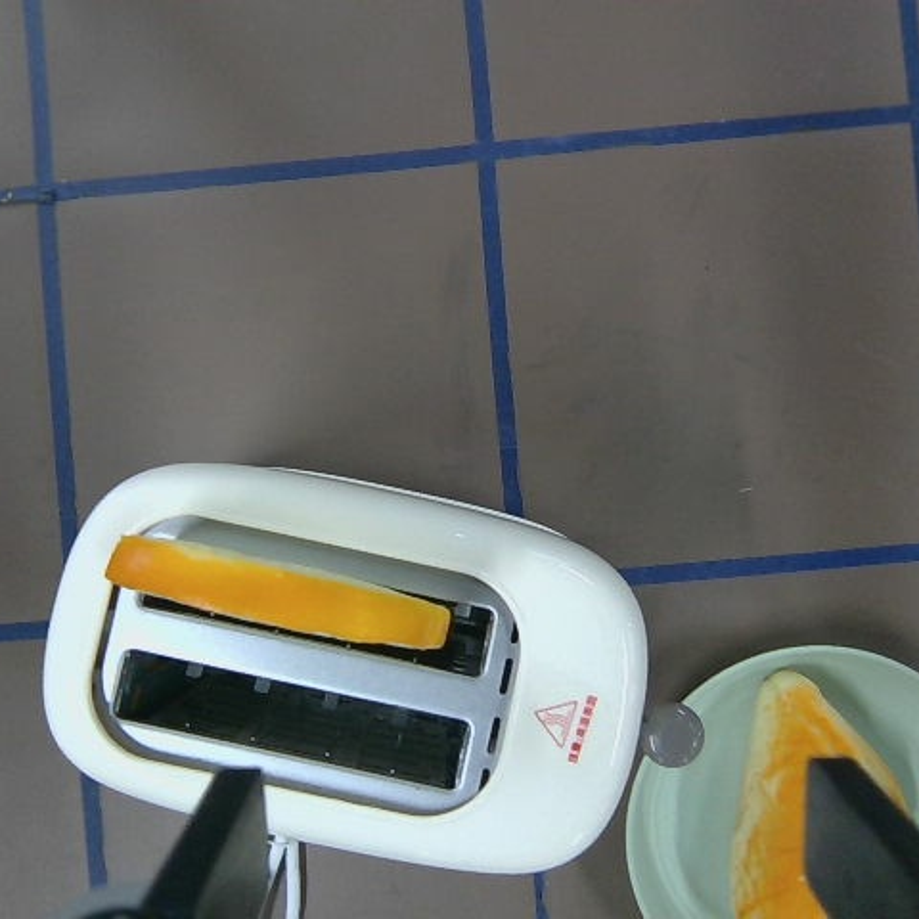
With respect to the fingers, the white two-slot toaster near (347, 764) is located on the left.
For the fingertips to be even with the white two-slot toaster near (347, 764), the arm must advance 16.2 cm.
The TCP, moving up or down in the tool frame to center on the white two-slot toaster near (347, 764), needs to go 7.4 cm down.
